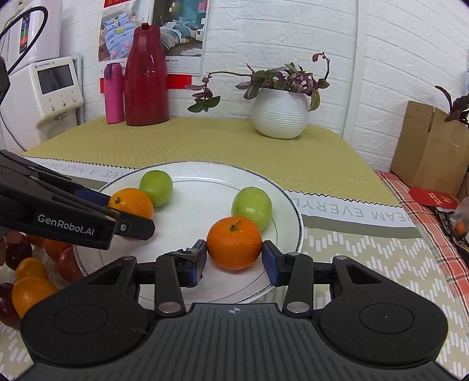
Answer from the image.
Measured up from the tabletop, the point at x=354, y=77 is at 18 cm.
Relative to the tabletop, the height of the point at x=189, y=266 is 6 cm.
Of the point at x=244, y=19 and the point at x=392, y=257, the point at x=392, y=257 is lower.
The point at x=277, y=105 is 8 cm above the tabletop.
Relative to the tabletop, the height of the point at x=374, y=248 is 0 cm.
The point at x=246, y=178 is 3 cm above the tabletop.
